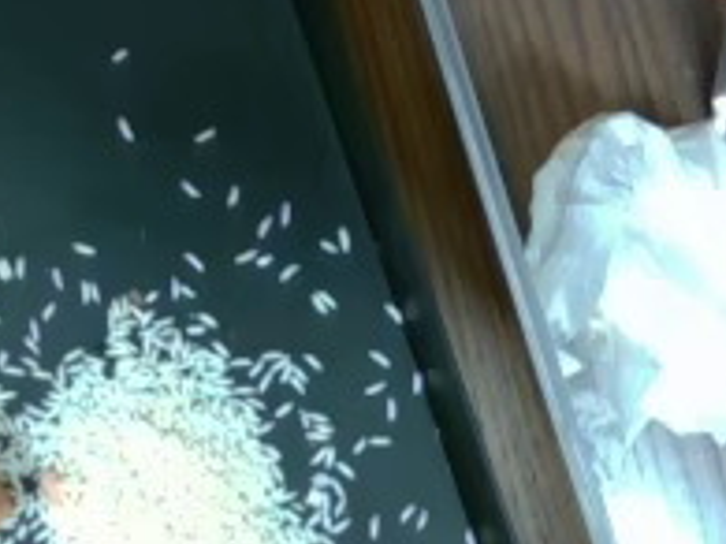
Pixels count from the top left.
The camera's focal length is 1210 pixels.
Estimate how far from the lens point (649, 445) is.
approx. 34.2 cm
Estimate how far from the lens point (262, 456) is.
approx. 34.0 cm
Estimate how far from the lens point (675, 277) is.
approx. 28.0 cm
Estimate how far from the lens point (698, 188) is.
approx. 27.6 cm
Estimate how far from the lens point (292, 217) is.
approx. 33.5 cm
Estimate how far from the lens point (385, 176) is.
approx. 33.2 cm
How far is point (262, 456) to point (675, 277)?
approx. 12.6 cm
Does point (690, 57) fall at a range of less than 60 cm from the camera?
yes
